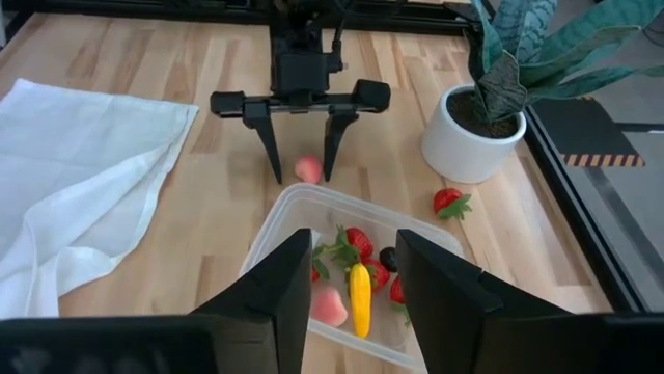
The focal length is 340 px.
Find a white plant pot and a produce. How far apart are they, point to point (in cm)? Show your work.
White plant pot: at (464, 155), depth: about 37.8 cm
Produce: at (450, 201), depth: about 36.4 cm
Offset in the image plane: about 5.4 cm
Depth offset = 37.8 - 36.4 = 1.4 cm
Total distance = sqrt(offset in the image plane^2 + depth offset^2) = sqrt(5.4^2 + 1.4^2) = 5.6 cm
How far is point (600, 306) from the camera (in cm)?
33.6
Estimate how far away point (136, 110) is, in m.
0.42
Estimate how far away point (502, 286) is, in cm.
7.0
